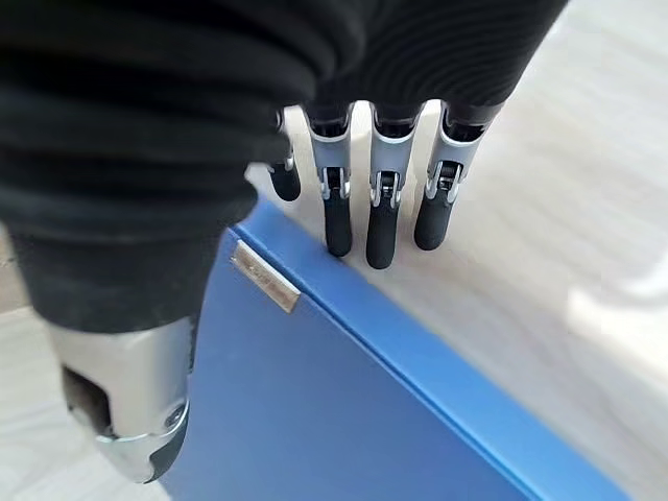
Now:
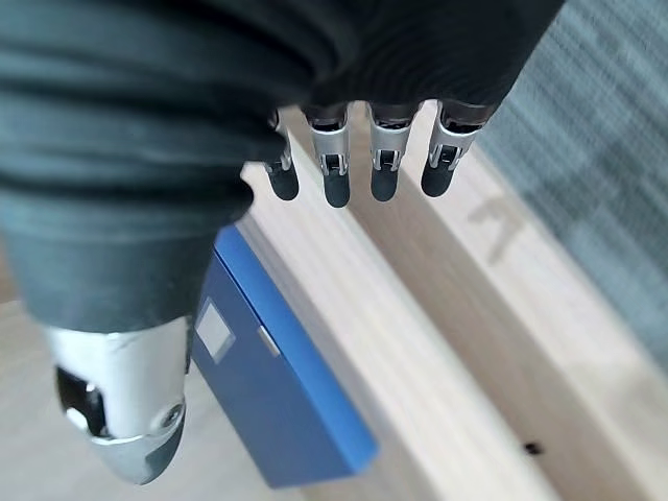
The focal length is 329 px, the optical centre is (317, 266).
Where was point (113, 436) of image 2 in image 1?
on the gripper
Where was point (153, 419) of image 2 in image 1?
on the gripper
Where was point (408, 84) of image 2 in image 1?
on the gripper
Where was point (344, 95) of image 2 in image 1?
on the gripper
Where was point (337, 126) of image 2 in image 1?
on the gripper
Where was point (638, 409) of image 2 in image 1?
out of view
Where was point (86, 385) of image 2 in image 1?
on the gripper
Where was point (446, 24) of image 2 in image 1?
on the gripper
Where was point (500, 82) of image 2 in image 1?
on the gripper
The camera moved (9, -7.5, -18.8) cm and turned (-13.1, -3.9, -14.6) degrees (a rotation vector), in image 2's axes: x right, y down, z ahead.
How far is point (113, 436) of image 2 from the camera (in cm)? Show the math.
Same point in image 1: it moves with the camera, so can't triangulate
Depth by eye ≈ 8.6 cm
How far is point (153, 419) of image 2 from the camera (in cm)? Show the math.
Same point in image 1: it moves with the camera, so can't triangulate
Depth by eye ≈ 9.1 cm
